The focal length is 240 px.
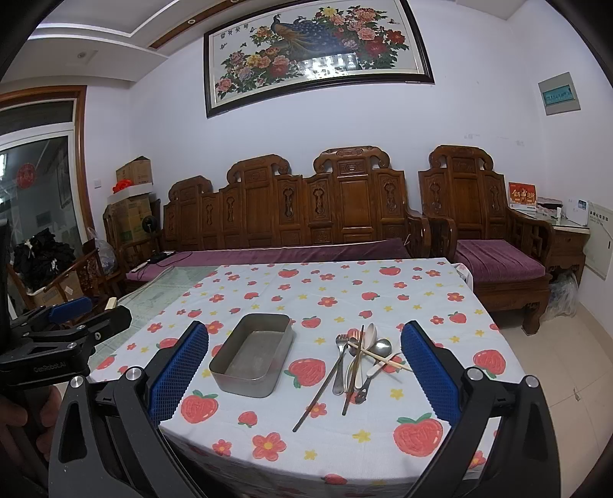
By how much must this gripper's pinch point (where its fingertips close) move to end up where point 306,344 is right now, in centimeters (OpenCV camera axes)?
(0.1, 15.9, 38.4)

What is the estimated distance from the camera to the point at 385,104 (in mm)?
1314

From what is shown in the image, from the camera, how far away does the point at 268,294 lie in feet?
2.541

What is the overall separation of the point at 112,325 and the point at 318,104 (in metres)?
1.755

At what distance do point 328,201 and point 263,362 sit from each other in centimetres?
128.6

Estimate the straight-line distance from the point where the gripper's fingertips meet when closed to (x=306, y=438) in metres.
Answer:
0.287

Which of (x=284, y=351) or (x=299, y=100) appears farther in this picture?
(x=299, y=100)

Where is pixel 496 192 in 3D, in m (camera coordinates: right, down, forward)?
(1.350, -0.463, 1.210)

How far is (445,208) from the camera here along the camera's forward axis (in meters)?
1.360

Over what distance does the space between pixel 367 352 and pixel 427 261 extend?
57.4 centimetres

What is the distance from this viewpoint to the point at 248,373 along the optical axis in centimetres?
43.6

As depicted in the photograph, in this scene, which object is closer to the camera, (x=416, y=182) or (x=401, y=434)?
(x=401, y=434)

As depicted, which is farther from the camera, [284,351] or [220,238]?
[220,238]

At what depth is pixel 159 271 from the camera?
1.479m

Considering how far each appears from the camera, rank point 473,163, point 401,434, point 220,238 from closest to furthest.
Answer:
point 401,434 < point 473,163 < point 220,238

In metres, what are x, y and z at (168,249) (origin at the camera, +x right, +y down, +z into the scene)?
(-1.317, -0.082, 2.007)

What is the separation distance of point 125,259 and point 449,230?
2284mm

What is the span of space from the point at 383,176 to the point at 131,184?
221.6cm

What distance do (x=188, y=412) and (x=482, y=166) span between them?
1968 millimetres

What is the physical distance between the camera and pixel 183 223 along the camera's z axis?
1.920 meters

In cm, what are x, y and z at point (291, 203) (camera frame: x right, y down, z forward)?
(-9.6, -39.1, 164.1)

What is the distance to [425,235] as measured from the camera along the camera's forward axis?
2.985 ft

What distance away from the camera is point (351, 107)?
1380mm

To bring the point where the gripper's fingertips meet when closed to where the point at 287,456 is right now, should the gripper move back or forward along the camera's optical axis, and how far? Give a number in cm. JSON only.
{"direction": "forward", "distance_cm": 12.6}

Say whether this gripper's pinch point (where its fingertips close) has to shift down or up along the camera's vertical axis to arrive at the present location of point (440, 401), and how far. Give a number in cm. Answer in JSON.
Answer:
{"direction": "down", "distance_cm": 1.9}

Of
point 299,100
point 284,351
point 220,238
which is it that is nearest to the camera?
point 284,351

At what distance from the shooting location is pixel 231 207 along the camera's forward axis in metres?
1.775
